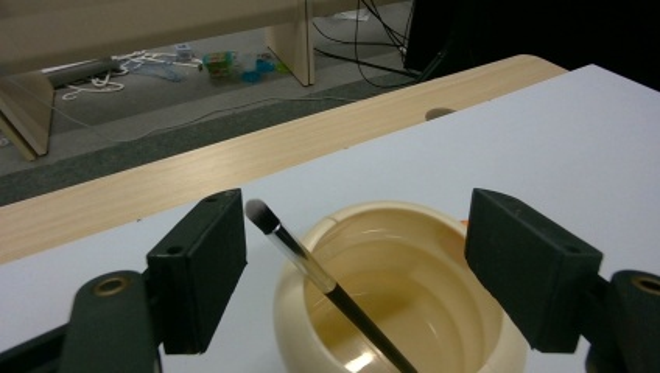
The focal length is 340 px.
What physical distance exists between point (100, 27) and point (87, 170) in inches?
20.81

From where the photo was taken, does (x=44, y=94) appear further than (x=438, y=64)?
Yes

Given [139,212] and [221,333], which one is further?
[139,212]

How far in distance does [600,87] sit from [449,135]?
0.762 feet

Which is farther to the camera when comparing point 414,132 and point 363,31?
point 363,31

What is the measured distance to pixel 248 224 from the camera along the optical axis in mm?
277

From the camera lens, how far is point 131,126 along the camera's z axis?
1.486 m

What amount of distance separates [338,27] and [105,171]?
1584 millimetres

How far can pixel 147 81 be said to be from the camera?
5.750 feet

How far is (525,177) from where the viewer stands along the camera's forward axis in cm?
31.2

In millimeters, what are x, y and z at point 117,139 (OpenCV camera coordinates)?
(-896, -199, 1423)

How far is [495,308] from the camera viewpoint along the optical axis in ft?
0.460

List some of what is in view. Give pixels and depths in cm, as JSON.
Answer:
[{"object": "thin black brush", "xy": [327, 285], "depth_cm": 13.7}]

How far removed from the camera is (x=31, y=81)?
1440mm

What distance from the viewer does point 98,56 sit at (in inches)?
47.06

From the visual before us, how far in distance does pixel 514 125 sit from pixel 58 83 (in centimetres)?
211.4

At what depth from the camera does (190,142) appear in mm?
1405

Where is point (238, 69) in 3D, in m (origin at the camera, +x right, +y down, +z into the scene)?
(-0.469, -0.615, 1.767)
